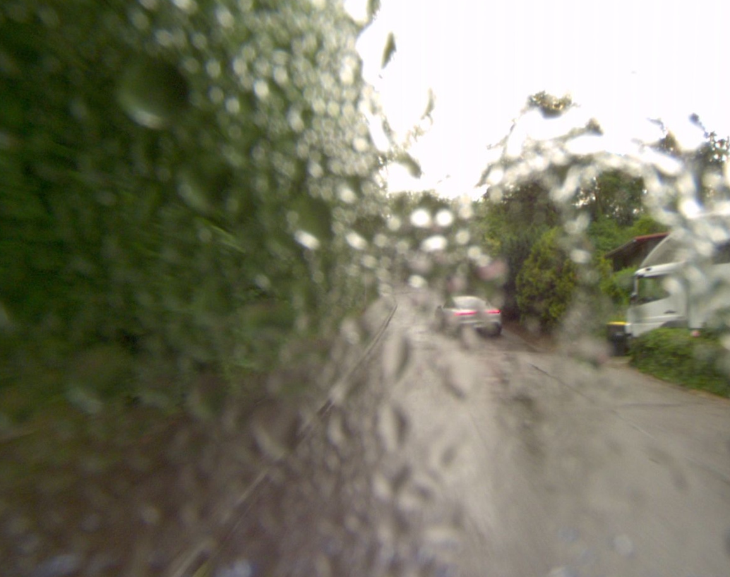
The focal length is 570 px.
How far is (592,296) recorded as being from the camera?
18359 mm

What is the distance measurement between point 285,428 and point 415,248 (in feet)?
222

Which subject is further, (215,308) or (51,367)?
(215,308)

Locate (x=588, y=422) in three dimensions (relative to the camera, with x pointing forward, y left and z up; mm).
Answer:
(8411, -3427, -2035)

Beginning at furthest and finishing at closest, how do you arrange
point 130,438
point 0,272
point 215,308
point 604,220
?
point 604,220 > point 215,308 > point 130,438 > point 0,272

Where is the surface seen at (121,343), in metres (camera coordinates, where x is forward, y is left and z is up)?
(5.66, 2.28, -0.53)

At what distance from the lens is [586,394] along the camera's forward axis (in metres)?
10.9

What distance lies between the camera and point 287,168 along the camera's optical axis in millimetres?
7025

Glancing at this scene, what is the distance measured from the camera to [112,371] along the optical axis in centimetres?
619

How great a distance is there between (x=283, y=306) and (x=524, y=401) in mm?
5788

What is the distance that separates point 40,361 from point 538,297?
55.2ft

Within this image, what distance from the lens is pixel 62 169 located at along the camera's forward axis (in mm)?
5025

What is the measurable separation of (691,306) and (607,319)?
6.70m

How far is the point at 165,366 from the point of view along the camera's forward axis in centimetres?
738

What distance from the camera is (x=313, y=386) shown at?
10293 mm

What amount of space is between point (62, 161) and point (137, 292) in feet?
4.30

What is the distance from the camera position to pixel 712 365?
31.1 ft

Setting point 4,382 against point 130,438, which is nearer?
point 4,382

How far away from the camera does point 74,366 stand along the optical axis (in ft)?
18.4

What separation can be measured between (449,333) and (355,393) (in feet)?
39.3

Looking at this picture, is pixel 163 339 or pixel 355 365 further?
pixel 355 365

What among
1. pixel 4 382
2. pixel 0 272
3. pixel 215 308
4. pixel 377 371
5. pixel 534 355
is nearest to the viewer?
pixel 0 272

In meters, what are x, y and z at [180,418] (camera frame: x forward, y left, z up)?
(7.12, 2.20, -1.59)
